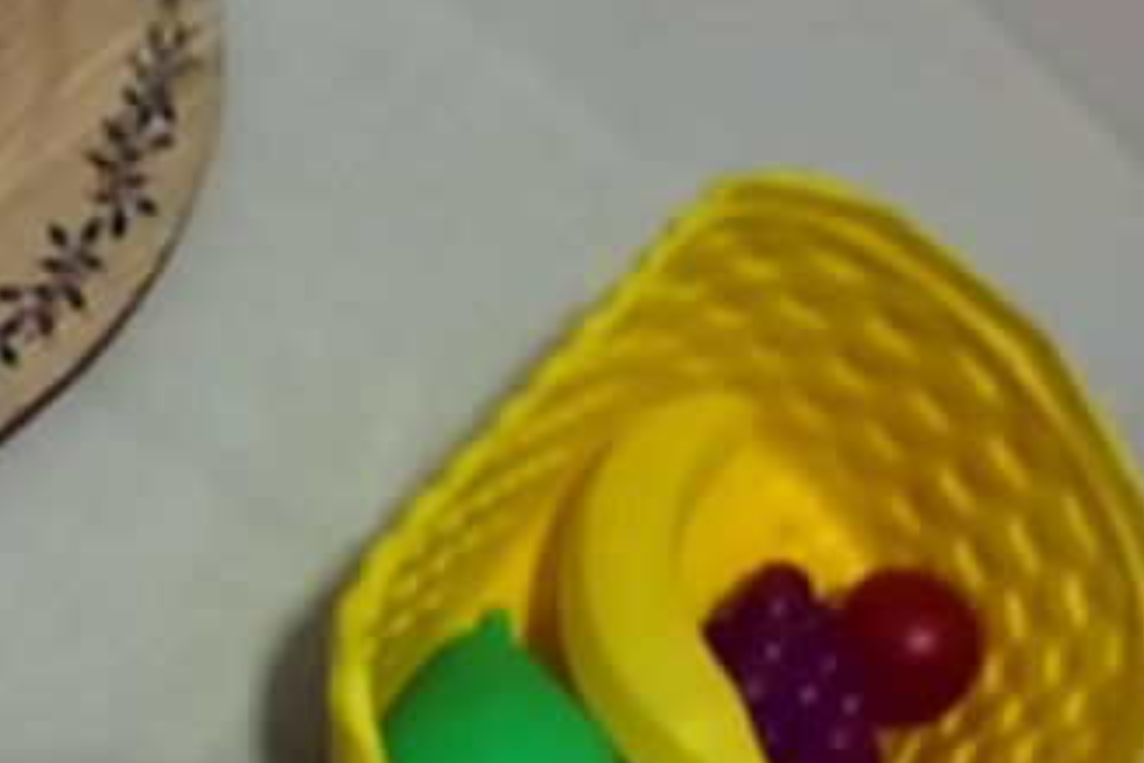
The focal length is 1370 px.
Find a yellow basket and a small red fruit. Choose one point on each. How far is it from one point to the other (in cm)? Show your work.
Yellow basket: at (932, 463), depth ≈ 38.7 cm
Small red fruit: at (914, 638), depth ≈ 37.4 cm
Difference in the image plane ≈ 5.1 cm
Depth difference = 38.7 - 37.4 = 1.3 cm
Total distance = sqrt(difference in the image plane^2 + depth difference^2) = sqrt(5.1^2 + 1.3^2) = 5.3 cm
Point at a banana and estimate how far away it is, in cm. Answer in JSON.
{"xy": [655, 687], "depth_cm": 31.7}
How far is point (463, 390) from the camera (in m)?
0.384
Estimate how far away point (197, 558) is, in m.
0.340
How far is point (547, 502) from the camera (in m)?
0.365
